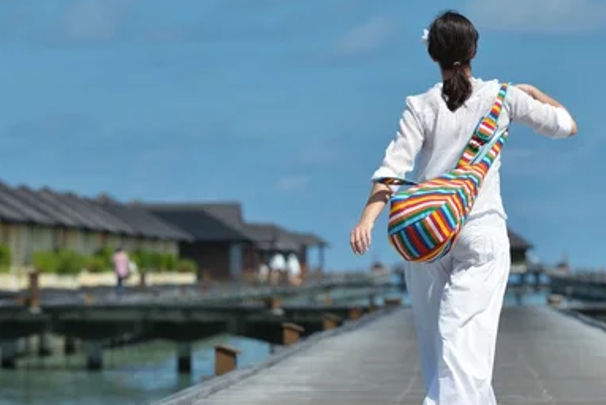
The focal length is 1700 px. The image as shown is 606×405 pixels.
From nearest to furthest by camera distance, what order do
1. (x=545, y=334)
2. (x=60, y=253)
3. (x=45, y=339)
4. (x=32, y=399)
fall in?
(x=545, y=334)
(x=32, y=399)
(x=45, y=339)
(x=60, y=253)

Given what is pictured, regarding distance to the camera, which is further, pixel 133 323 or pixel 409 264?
pixel 133 323

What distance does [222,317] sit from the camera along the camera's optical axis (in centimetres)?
3808

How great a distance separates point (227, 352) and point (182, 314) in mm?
17582

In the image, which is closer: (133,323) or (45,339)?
(133,323)

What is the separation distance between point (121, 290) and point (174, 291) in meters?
21.3

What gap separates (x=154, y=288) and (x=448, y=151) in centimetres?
6694

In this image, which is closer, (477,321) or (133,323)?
(477,321)

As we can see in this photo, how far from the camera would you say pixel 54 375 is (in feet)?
138

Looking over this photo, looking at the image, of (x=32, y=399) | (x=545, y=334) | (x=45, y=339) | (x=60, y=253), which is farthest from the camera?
(x=60, y=253)

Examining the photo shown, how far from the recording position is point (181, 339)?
38.7 metres

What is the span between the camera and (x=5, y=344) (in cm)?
4262

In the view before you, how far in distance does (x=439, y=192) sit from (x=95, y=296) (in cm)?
5496

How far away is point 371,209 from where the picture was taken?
8486 millimetres

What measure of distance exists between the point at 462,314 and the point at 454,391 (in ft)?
1.33

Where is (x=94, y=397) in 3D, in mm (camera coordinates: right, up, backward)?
(-4336, -4059, -35387)

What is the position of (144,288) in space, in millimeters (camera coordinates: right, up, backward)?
(-6679, -3643, -71955)

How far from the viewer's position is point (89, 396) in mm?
35798

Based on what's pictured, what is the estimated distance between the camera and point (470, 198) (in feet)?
27.7

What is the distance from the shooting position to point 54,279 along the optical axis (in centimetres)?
7164

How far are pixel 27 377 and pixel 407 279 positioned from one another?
110 ft

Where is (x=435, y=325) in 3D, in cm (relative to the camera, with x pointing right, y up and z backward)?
(70, -65, -897)

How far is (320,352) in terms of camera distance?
23.0 m
